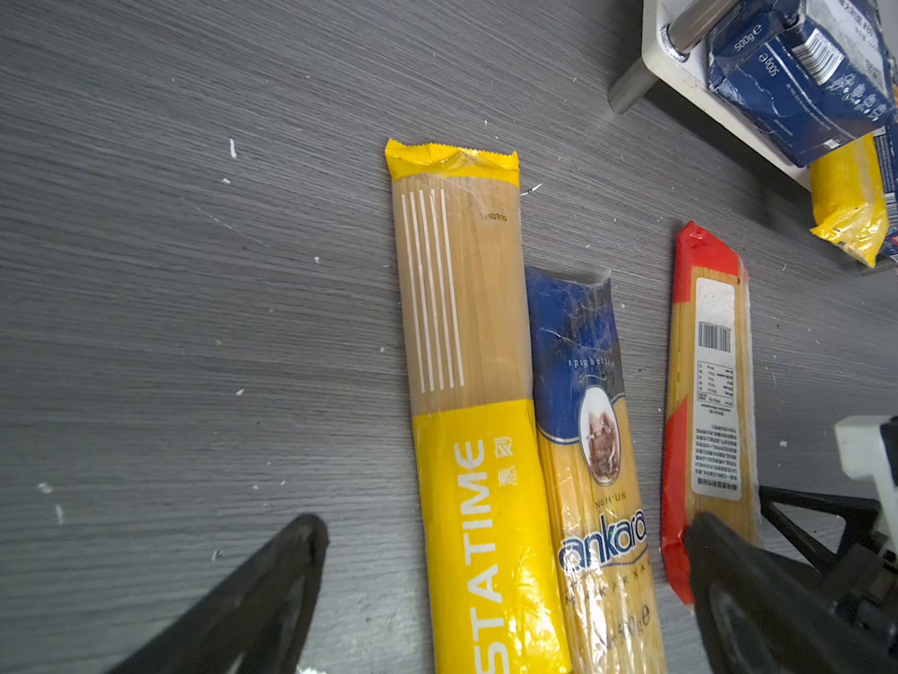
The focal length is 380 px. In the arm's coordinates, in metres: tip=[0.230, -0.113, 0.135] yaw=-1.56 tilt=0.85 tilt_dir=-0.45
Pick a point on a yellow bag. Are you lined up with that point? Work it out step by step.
Yellow bag: pixel (467, 363)
Going straight down, the gripper lands at: (392, 484)
Offset right in the image ≈ 0.029 m
Offset up in the image ≈ 0.059 m
Image right, in the arm's axes = (cos(yaw), sin(yaw)) = (cos(-1.56), sin(-1.56)) = (0.011, -1.000)
Image up, in the arm's axes = (-sin(yaw), cos(yaw)) = (1.000, 0.011)
Move = offset right × image right + offset up × image up = 0.029 × (0.011, -1.000) + 0.059 × (1.000, 0.011) = (0.059, -0.028) m
Goal = tip + move = (0.230, -0.113) + (0.059, -0.028) = (0.289, -0.141) m
Length of the move = √(0.059² + (-0.028)²) = 0.065 m
Lined up (within 0.02 m)? 0.065 ≥ 0.02, so no
